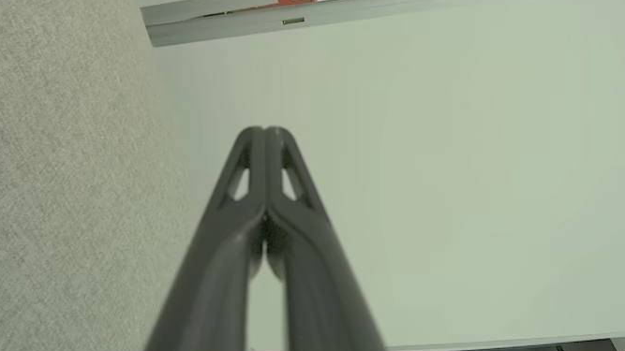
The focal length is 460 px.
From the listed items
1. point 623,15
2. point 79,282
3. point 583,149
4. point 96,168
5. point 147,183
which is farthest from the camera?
point 583,149

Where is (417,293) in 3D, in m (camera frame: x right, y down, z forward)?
(0.238, 0.268, 1.143)

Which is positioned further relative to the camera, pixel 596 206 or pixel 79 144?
pixel 596 206

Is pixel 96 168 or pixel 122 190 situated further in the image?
pixel 122 190

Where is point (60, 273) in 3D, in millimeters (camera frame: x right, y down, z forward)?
(-131, 52, 232)

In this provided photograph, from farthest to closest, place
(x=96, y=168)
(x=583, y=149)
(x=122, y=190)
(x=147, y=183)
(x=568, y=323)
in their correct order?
(x=568, y=323), (x=583, y=149), (x=147, y=183), (x=122, y=190), (x=96, y=168)

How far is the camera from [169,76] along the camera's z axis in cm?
75.9

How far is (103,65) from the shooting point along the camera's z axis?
292 mm

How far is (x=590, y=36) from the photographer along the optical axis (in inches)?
29.58

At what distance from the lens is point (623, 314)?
121.3cm

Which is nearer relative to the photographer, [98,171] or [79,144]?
[79,144]

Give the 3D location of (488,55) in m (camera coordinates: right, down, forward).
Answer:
(0.283, -0.196, 0.764)

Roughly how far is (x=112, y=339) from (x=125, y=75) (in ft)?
0.600

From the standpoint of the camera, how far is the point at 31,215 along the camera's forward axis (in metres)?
0.210

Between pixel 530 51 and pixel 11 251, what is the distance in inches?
30.76

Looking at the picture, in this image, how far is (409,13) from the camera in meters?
0.714

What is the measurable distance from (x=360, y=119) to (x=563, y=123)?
351mm

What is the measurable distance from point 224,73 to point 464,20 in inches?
15.46

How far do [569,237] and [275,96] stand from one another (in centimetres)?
68.8

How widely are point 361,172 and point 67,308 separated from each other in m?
0.711

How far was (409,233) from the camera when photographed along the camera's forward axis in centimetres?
101.8

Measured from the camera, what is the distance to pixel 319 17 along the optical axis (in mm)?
710

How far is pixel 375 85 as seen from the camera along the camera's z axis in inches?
31.17
